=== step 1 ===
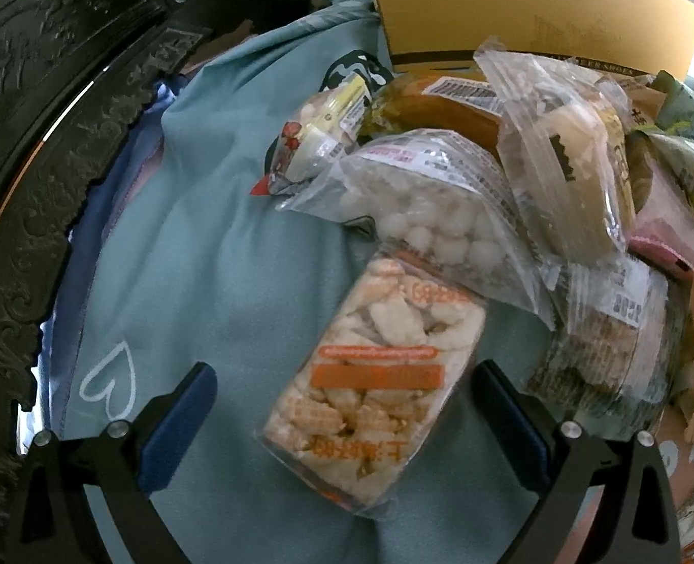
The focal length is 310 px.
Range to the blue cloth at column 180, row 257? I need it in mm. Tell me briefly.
Somewhere near 166 millimetres.
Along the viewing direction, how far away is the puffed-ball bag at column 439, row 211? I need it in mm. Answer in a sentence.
The depth is 101 millimetres.
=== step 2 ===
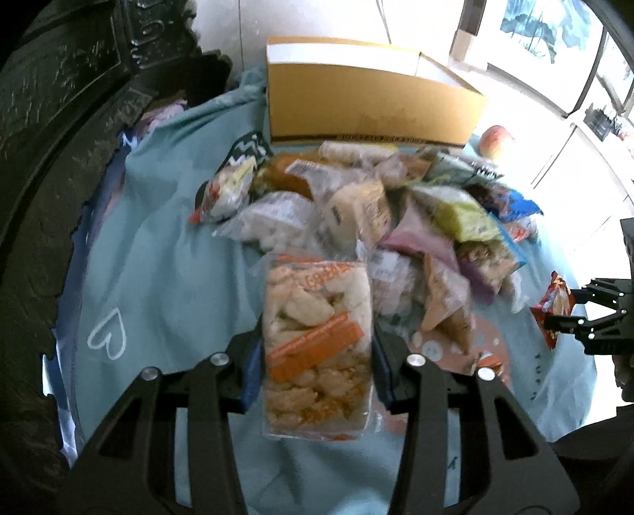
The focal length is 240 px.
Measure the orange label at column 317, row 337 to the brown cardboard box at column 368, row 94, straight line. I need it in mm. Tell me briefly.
Roughly 279 millimetres in a straight line.
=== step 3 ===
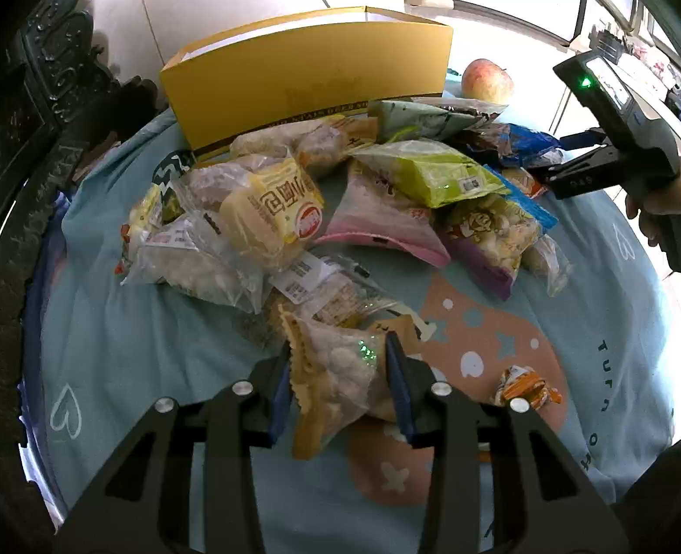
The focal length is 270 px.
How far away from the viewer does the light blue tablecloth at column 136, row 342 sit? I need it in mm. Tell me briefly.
Roughly 153 millimetres from the viewpoint.
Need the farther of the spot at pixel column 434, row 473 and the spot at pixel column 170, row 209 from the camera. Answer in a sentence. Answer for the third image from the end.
The spot at pixel column 170, row 209 is deeper.
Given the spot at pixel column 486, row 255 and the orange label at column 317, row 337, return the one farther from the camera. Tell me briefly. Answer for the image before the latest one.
The spot at pixel column 486, row 255, by depth.
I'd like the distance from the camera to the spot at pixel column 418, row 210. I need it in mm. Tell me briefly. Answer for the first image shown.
105 millimetres, roughly.
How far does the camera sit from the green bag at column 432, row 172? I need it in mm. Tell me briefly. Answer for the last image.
Looks like 140 millimetres.
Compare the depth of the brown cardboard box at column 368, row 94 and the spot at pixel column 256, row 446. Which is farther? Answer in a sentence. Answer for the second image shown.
The farther one is the brown cardboard box at column 368, row 94.
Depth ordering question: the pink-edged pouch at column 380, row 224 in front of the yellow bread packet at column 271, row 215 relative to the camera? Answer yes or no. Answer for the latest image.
No
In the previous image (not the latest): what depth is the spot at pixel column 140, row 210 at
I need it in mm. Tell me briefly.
229 millimetres from the camera.
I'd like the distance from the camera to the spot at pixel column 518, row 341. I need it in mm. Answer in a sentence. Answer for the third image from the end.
The spot at pixel column 518, row 341 sits about 112 millimetres away.
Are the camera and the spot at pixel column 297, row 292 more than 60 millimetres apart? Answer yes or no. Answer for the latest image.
Yes
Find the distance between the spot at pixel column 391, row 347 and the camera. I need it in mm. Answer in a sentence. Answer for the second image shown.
It's about 84 millimetres away.
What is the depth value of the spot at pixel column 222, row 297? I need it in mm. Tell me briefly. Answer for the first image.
Roughly 151 millimetres.
